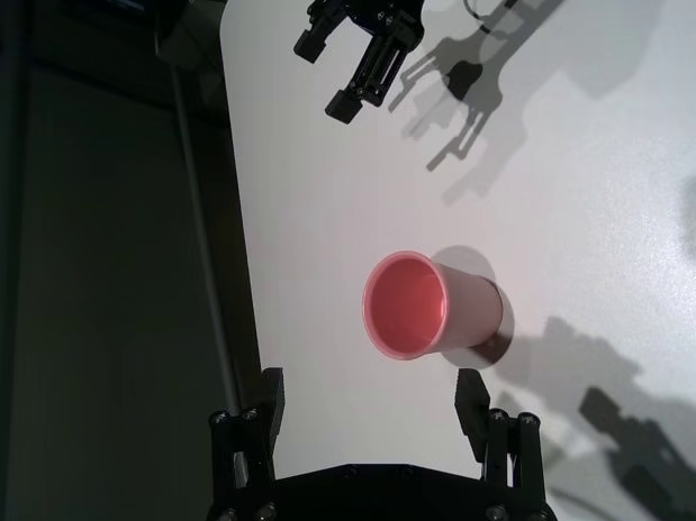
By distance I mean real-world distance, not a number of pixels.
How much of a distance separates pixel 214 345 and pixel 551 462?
0.887 metres

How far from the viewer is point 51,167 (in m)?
1.003

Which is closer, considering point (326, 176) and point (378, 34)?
point (378, 34)

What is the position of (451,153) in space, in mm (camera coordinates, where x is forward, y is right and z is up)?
(367, 86, 89)

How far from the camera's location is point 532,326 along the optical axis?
11.76 inches

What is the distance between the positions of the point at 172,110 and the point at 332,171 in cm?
111.2

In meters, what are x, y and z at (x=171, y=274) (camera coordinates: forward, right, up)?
(1.068, -0.429, -0.034)

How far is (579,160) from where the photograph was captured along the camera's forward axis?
11.46 inches

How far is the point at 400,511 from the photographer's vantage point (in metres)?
0.101

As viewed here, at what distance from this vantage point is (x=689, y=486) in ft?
0.751

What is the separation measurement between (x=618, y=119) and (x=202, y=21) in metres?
1.057

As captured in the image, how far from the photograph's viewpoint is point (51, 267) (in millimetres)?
885

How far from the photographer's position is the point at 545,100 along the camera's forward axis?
31.3cm

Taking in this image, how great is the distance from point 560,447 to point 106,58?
148.9 centimetres

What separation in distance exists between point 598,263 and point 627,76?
119mm

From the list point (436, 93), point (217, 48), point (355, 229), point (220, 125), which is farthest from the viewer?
point (220, 125)

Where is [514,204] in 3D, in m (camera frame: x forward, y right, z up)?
(0.320, 0.121, 0.040)

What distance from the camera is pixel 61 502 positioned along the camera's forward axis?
69.7cm

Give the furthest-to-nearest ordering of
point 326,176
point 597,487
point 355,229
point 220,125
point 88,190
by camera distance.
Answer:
point 220,125 → point 88,190 → point 326,176 → point 355,229 → point 597,487

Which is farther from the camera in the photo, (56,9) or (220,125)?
(220,125)

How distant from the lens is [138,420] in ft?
2.745

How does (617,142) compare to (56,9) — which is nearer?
(617,142)

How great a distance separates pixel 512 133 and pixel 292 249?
27.2cm
